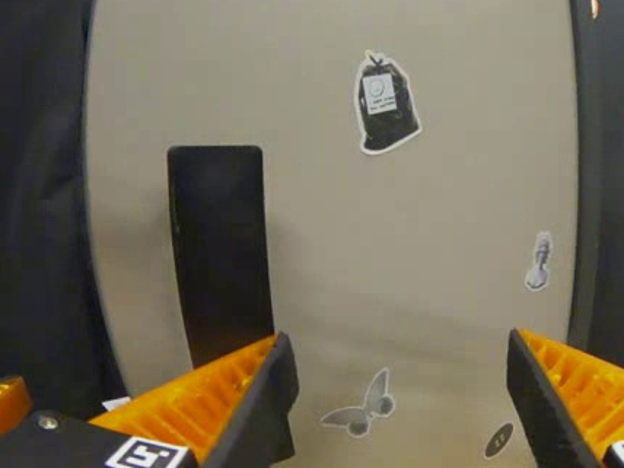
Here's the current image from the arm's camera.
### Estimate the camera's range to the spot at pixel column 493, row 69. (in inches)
The distance from the camera to the spot at pixel column 493, row 69 is 10.0 inches.

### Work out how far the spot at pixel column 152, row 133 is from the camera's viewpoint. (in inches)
Looking through the camera, the spot at pixel column 152, row 133 is about 6.2 inches away.

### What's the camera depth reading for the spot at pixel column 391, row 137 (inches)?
The distance from the camera to the spot at pixel column 391, row 137 is 8.7 inches.

